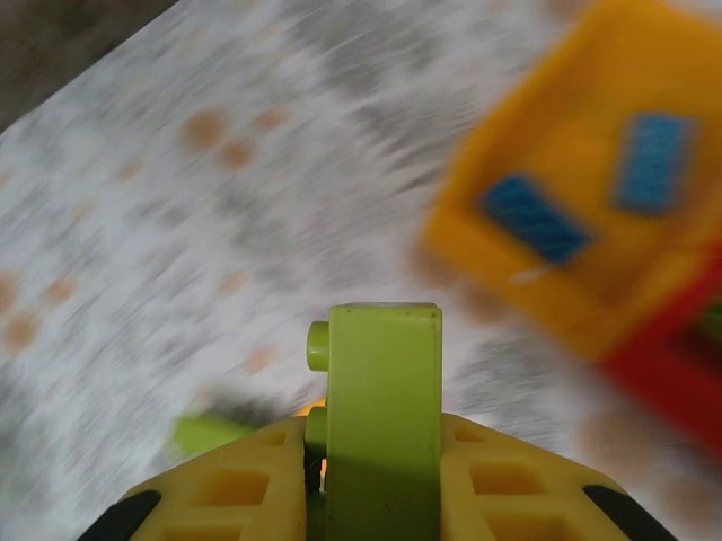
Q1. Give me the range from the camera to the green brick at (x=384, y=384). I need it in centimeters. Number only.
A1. 7.2

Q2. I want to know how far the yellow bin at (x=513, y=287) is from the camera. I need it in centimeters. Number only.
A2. 24.4

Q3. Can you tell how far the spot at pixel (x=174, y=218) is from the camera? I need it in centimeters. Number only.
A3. 32.9

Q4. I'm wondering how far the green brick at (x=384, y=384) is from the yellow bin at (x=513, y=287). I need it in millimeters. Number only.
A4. 189

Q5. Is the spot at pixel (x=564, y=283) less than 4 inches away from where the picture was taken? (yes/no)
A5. no

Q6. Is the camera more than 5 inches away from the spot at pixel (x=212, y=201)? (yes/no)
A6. yes

